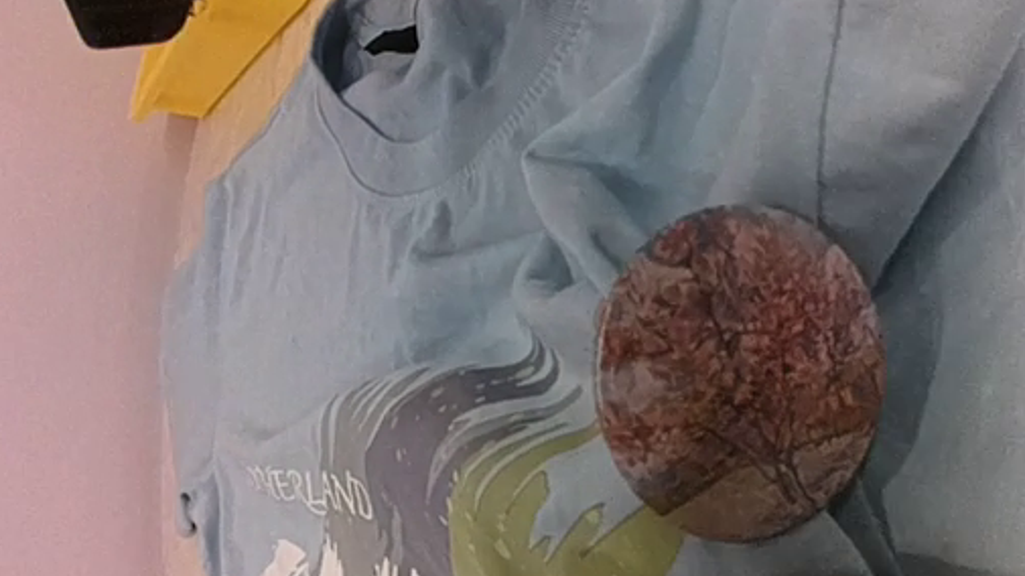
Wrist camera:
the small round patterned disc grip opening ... 4 centimeters
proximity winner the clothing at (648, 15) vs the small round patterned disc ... the small round patterned disc
